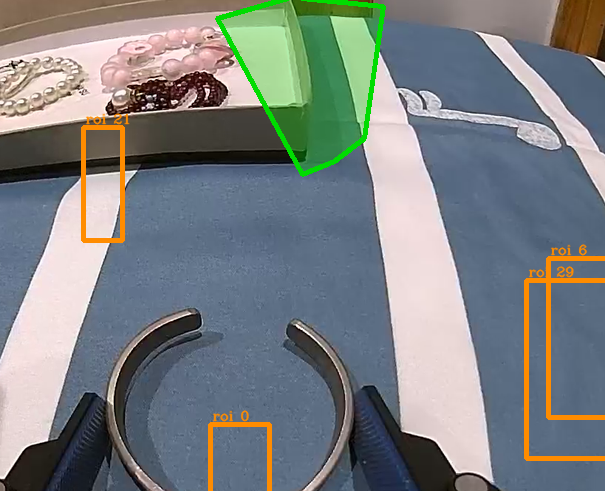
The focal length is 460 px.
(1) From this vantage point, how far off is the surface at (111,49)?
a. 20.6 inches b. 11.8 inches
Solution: b
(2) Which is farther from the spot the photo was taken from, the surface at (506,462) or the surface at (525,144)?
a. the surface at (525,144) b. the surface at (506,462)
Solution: a
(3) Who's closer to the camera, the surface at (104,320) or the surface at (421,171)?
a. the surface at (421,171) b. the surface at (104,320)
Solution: b
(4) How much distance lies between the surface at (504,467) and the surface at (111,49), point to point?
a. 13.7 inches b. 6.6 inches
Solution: a
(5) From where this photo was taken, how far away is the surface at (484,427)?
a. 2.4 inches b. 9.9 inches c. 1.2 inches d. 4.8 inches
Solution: d
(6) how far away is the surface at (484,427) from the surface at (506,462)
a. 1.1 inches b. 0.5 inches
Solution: b
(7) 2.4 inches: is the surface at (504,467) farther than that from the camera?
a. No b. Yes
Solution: b
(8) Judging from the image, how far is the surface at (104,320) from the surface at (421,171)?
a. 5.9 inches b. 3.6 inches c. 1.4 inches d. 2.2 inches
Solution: a
